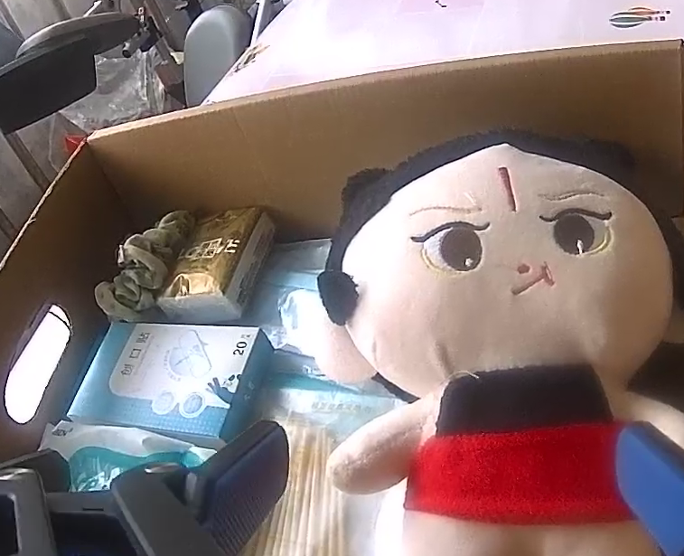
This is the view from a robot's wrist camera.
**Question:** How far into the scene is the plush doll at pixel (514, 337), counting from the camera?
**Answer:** 282 millimeters

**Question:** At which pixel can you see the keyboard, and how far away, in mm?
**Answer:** Keyboard not visible

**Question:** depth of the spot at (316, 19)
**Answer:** 893 millimeters

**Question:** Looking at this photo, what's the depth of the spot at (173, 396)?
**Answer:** 424 millimeters

